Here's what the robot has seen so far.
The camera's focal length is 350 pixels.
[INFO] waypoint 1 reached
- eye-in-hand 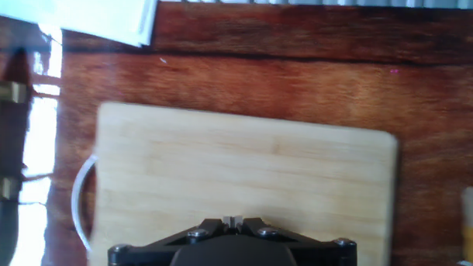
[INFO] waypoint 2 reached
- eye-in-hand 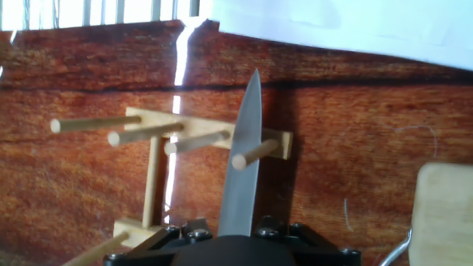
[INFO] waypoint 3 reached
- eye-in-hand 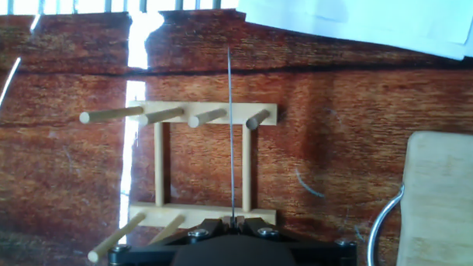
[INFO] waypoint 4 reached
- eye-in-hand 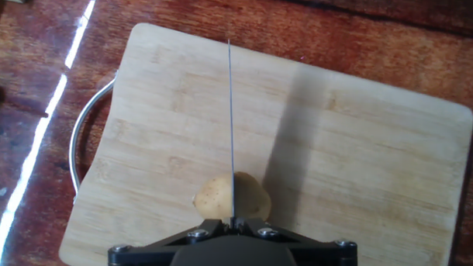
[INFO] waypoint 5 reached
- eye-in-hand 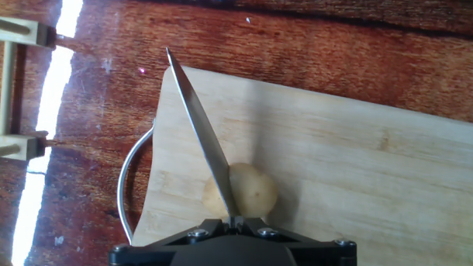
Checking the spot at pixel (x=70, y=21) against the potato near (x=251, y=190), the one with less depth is the potato near (x=251, y=190).
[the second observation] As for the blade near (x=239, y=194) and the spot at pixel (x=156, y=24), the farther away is the spot at pixel (x=156, y=24).
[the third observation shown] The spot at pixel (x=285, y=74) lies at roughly 13.7 in from the camera.
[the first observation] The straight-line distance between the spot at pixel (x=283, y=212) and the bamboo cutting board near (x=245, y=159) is 2.9 in.
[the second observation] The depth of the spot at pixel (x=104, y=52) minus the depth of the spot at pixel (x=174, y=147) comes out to 5.3 in.
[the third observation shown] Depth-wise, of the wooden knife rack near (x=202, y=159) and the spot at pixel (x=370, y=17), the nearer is the spot at pixel (x=370, y=17).
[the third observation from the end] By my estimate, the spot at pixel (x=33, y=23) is 15.5 in from the camera.
